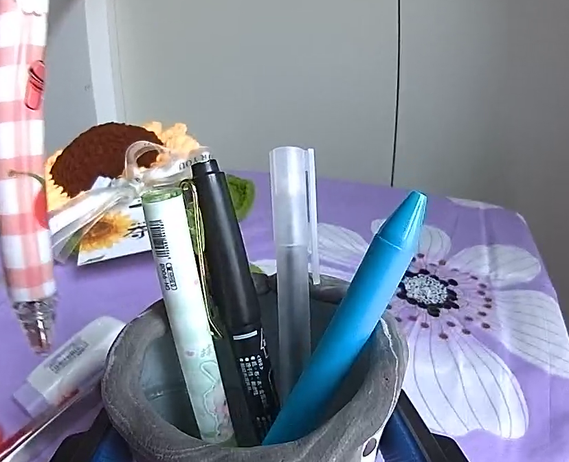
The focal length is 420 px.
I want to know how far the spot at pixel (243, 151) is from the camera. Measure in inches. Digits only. 29.5
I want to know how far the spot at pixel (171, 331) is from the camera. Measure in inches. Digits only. 3.9
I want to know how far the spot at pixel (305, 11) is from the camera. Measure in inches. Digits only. 24.0
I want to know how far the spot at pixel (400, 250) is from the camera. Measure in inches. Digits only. 3.2
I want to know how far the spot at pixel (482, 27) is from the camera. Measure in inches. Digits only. 21.1
